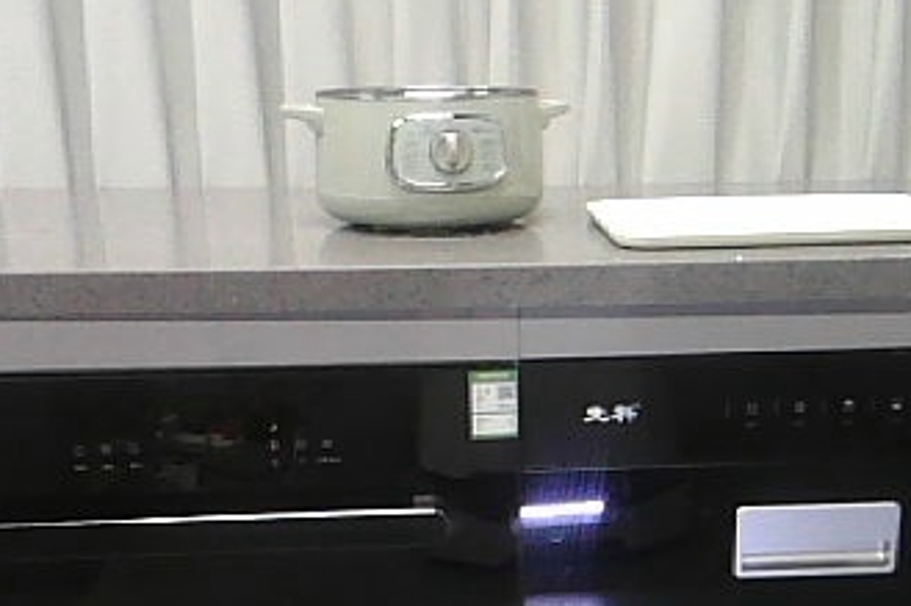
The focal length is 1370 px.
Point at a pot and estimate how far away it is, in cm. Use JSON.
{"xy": [427, 156], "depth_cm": 134.8}
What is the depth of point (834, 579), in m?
1.376
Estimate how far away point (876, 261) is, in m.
1.257
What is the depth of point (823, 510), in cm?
134.9
